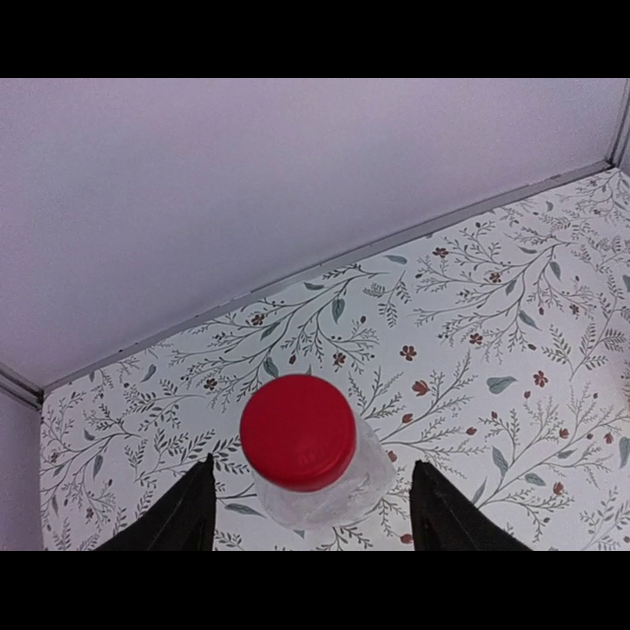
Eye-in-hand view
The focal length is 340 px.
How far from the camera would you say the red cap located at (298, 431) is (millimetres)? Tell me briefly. About 82 millimeters.
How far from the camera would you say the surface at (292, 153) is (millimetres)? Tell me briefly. Estimated at 312 millimeters.
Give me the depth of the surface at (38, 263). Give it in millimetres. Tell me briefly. 285 millimeters, roughly.
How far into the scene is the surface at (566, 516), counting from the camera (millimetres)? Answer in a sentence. It's about 198 millimeters away.
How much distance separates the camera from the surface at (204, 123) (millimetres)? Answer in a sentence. The depth is 260 millimeters.
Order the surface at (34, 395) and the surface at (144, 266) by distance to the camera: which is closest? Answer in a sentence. The closer one is the surface at (144, 266).
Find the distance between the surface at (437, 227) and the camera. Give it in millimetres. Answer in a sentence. I'd estimate 423 millimeters.
